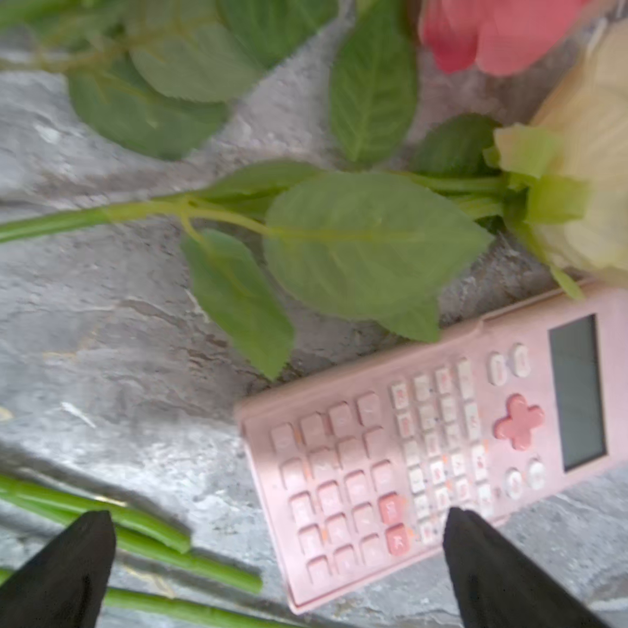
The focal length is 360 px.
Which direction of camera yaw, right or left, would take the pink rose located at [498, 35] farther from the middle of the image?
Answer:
left
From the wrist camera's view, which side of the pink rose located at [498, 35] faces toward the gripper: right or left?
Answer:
left
